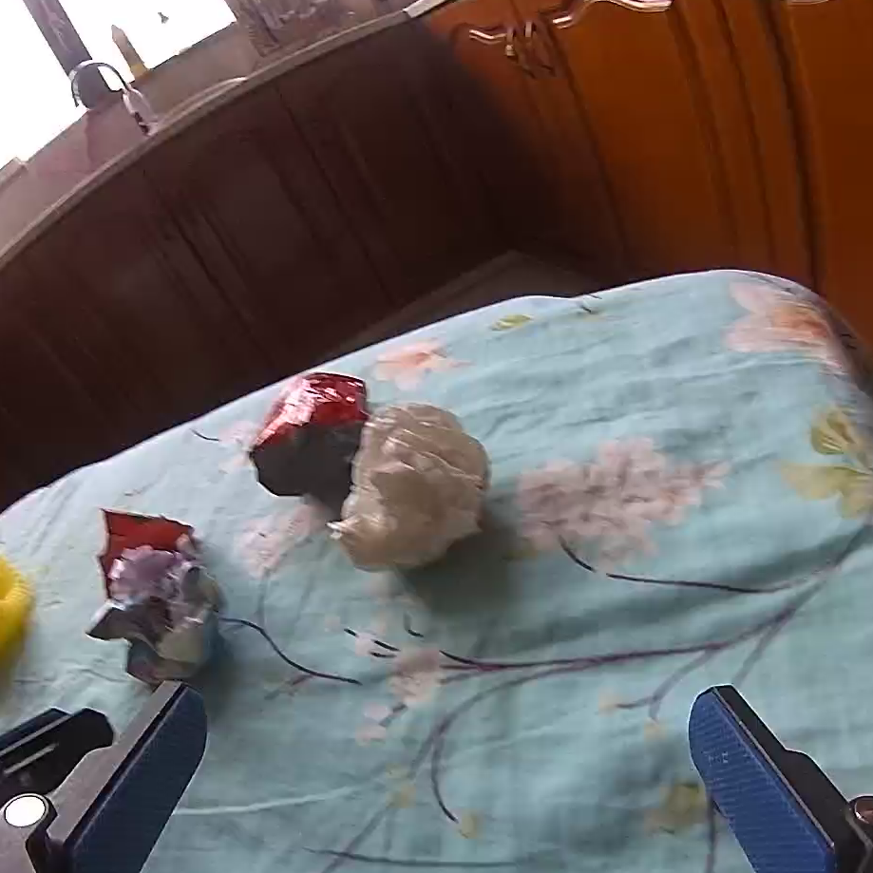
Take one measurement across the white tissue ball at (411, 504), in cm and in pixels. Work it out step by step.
Physical span ≈ 6.5 cm
Opposite edges: (390, 568), (444, 410)
Span in pixels = √((444 − 390)² + (568 − 410)²) = 167 px
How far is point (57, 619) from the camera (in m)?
0.34
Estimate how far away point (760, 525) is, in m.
0.18
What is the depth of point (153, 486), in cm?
39.9
